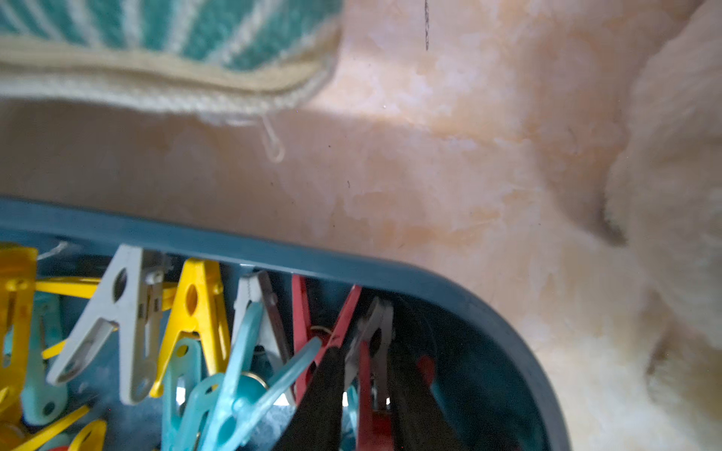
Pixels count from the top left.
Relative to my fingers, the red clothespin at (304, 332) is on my left.
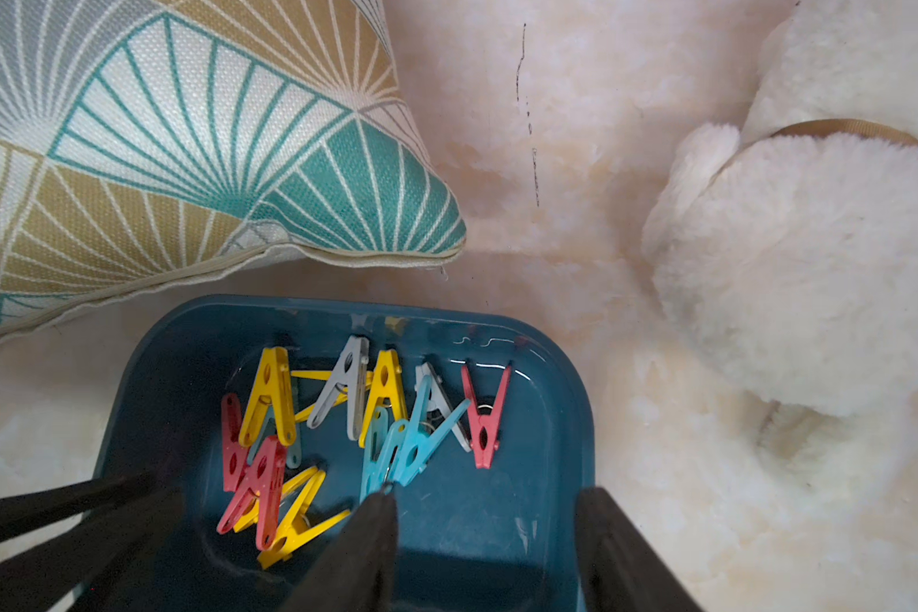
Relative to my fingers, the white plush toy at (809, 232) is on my right.
